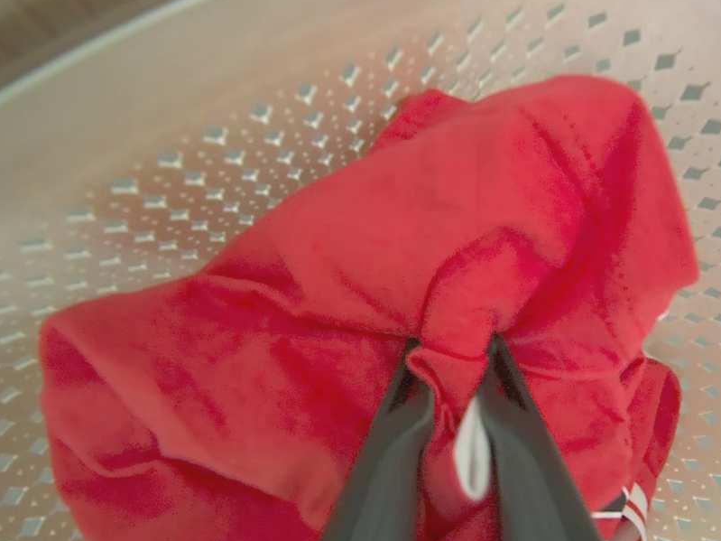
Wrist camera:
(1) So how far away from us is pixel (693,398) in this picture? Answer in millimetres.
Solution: about 158 millimetres
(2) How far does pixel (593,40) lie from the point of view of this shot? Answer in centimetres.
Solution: about 12.8 centimetres
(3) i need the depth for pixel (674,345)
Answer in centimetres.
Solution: about 16.4 centimetres
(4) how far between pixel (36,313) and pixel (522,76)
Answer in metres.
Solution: about 0.184 metres
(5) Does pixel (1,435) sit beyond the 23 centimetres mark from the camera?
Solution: no
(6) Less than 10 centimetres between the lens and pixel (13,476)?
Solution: no
